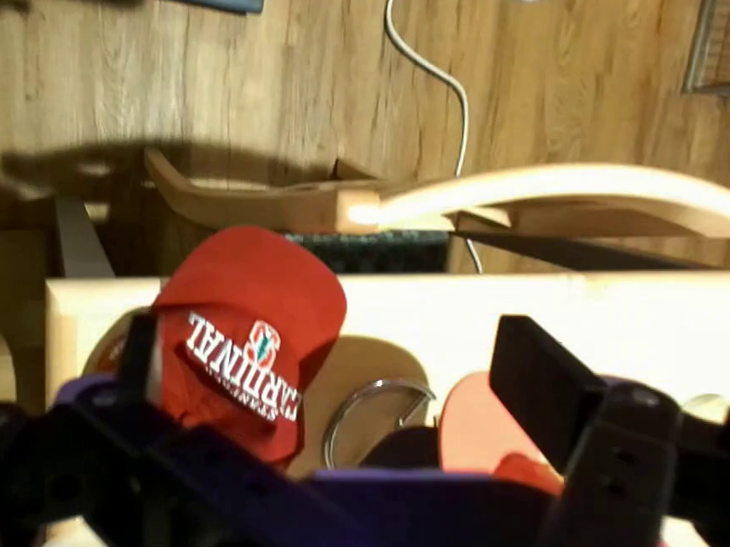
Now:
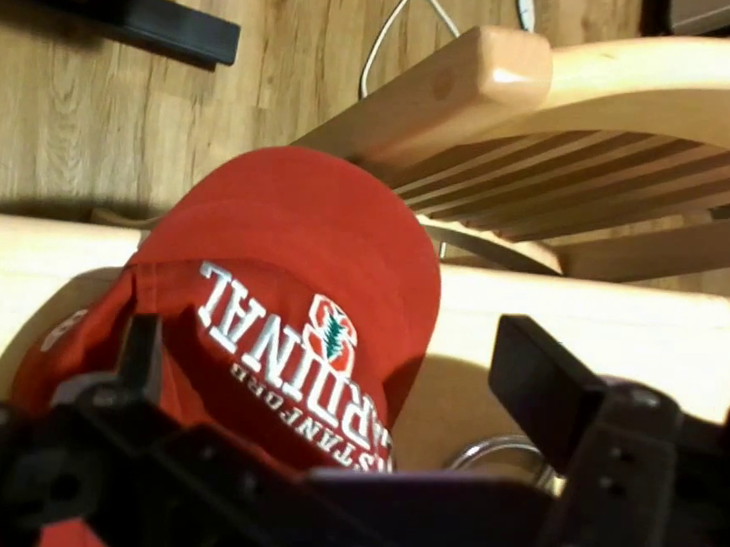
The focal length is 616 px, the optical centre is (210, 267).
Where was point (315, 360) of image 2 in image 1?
[249, 363]
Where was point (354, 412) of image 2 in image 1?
[270, 388]
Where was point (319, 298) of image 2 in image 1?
[257, 323]
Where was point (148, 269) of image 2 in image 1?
[162, 318]
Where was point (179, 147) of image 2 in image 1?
[216, 88]
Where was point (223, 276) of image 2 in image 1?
[200, 321]
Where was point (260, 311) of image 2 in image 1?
[221, 338]
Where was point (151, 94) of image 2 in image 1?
[189, 42]
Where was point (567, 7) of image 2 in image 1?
out of view
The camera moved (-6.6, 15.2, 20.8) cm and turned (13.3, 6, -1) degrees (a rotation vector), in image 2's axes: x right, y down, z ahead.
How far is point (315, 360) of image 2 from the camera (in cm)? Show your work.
In image 1: (249, 363)
Lens distortion: small
With the camera's turn undone = (249, 363) rotated by (-13.3, -6, 1) degrees = (181, 518)
Shift in y = 518 - 360 = 158 px
Pixels from centre = 518 - 267 = 251 px
Depth = (focal length * move down - pixels from centre * move ahead) / shift = (616 * 15.2 - 251 * 20.8) / 158 = (9363.2 - 5220.8) / 158 = 4142.4 / 158 = 26.2 cm
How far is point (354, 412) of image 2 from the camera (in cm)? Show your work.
In image 1: (270, 388)
Lens distortion: small
With the camera's turn undone = (270, 388) rotated by (-13.3, -6, 1) degrees = (204, 546)
Shift in x = 204 - 354 = -150 px
Pixels from centre = 204 - 210 = -6 px
Depth = (focal length * move right - pixels from centre * move ahead) / shift = (616 * (-6.6) - (-6) * 20.8) / (-150) = (-4065.6 - (-124.8)) / (-150) = -3940.8 / (-150) = 26.3 cm
